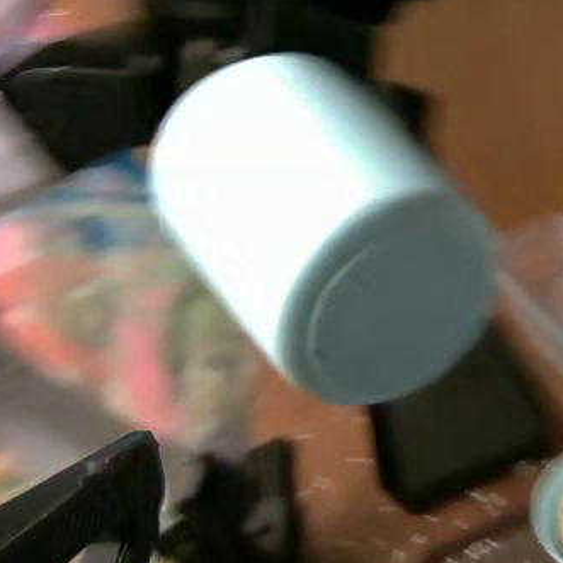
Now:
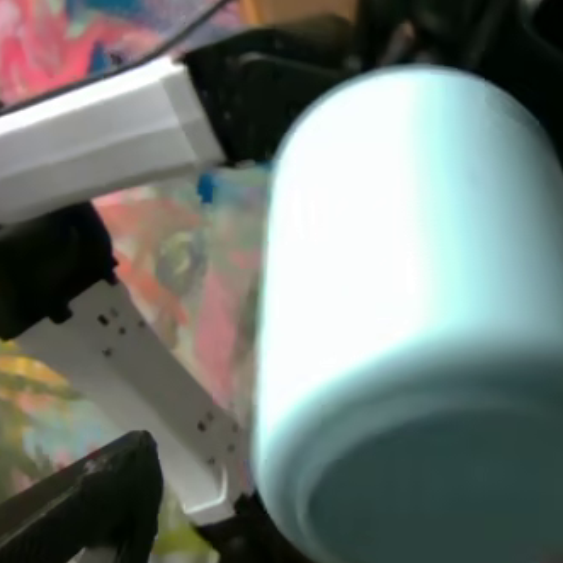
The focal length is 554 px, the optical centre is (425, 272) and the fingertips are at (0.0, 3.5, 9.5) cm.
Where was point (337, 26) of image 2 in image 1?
[122, 32]
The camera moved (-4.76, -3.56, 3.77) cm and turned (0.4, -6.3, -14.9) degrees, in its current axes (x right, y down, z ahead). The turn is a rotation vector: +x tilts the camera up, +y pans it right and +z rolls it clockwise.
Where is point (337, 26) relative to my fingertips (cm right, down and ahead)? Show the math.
Match in image 1: (122, 32)
Lens distortion: small
Without the rotation = (122, 32) rotated by (-0.4, 6.3, 14.9) degrees = (263, -12)
Shift in x = 263 - 337 = -74 px
Pixels from centre = 263 - 425 = -162 px
Depth = (focal length * move right - pixels from centre * move ahead) / shift = (554 * (-4.76) - (-162) * 3.77) / (-74) = (-2637.04 - (-610.74)) / (-74) = -2026.3 / (-74) = 27.4 cm
Right of the camera = (x - centre x) * depth / focal length = (337 - 425) * 27.4 / 554 = -4.4 cm
Down from the camera = (y - centre y) * depth / focal length = (26 - 272) * 27.4 / 554 = -12.2 cm
Offset = (right, down, depth) - fingertips = (-4.4, -12.2, 27.4) - (0.0, 3.5, 9.5) = (-4.4, -15.7, 17.9) cm
Between the fingers? no
